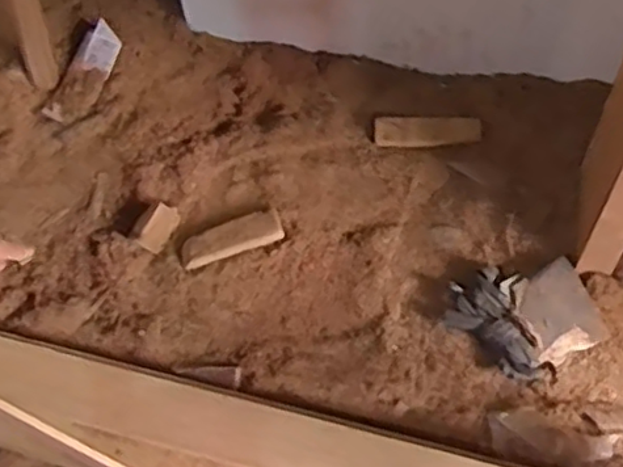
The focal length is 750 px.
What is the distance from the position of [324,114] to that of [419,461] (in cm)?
41.2

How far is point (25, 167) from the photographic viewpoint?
36.80 inches

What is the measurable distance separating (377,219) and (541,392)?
255 millimetres

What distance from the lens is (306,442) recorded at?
29.18 inches

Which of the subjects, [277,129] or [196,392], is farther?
[277,129]

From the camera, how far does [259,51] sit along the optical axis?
942 millimetres

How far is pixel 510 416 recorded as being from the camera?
77.7 centimetres

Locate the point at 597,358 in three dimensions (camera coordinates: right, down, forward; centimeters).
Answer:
(30.5, 13.1, 79.8)

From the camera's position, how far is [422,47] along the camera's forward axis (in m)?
0.924

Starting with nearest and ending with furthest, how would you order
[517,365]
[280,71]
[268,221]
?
1. [517,365]
2. [268,221]
3. [280,71]

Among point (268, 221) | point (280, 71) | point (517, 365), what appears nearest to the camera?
point (517, 365)

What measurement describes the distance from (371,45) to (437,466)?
0.503m

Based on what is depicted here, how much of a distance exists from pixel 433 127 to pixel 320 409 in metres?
0.344

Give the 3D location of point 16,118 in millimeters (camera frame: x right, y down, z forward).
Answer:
(-370, -147, 948)

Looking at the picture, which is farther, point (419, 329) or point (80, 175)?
point (80, 175)

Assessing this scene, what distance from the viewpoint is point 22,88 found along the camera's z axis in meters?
0.953

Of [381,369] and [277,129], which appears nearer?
[381,369]

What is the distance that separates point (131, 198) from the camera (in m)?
0.892

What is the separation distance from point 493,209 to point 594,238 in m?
0.130

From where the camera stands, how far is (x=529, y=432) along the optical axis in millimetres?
773

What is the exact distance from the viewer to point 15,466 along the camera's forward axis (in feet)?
2.584

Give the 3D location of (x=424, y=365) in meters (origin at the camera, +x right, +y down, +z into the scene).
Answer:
(0.120, 0.136, 0.798)

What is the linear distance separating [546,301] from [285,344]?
28.2 centimetres
